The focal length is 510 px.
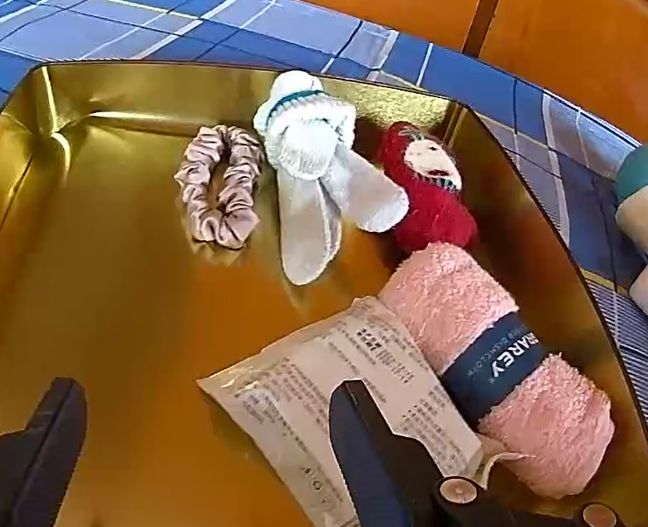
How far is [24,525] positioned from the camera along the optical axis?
62mm

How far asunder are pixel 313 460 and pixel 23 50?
0.383m

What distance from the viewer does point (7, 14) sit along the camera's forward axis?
38.3 cm

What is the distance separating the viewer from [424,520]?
7.5 cm

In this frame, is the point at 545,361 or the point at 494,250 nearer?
the point at 545,361

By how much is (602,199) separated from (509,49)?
0.735 feet

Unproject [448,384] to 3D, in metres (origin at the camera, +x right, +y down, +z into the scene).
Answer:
(0.053, 0.049, 0.204)

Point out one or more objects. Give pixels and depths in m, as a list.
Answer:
- rolled pink towel (493, 362): 0.194 m
- flat white packet (301, 399): 0.179 m
- red plush doll (428, 196): 0.263 m
- gold tray (76, 303): 0.203 m
- pink scrunchie (219, 194): 0.243 m

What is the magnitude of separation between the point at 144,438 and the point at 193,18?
1.303 ft

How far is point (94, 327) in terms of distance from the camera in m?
0.198

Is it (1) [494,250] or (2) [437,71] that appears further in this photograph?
(2) [437,71]

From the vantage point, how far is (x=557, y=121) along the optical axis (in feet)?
1.499

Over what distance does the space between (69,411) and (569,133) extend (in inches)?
19.23

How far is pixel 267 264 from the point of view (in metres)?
0.245

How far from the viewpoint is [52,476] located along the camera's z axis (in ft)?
0.257

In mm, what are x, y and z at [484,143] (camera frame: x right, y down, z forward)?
(100, -71, 295)

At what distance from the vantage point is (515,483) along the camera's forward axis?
187mm

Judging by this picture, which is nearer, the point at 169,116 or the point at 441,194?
the point at 441,194
